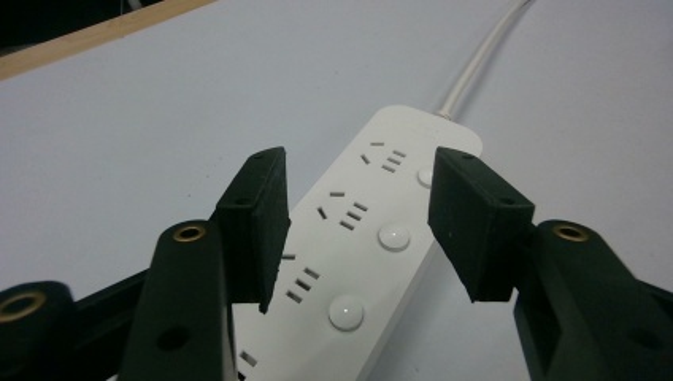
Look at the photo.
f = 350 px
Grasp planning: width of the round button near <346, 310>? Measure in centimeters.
1.4
